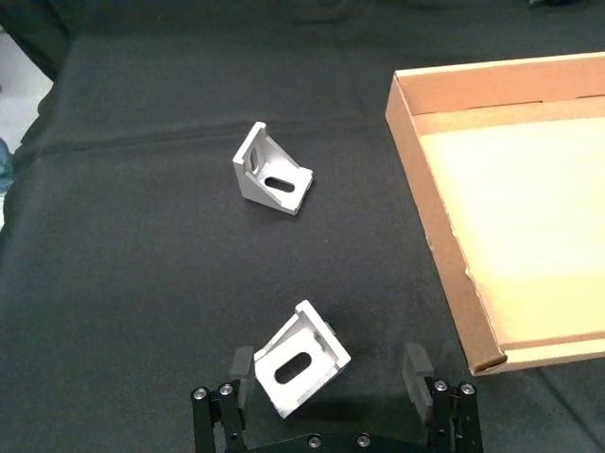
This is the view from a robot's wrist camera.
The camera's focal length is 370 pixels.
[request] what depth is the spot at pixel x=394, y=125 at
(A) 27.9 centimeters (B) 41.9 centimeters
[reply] (A) 27.9 centimeters
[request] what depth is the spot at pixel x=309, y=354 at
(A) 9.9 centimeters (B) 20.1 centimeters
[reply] (B) 20.1 centimeters
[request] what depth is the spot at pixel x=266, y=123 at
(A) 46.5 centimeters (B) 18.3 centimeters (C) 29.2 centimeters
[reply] (C) 29.2 centimeters
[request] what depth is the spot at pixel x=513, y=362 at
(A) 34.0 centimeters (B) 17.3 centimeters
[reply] (B) 17.3 centimeters
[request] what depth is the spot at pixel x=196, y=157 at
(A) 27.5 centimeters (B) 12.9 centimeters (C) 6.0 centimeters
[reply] (A) 27.5 centimeters
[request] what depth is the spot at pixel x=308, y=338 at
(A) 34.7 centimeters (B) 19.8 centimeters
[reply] (B) 19.8 centimeters
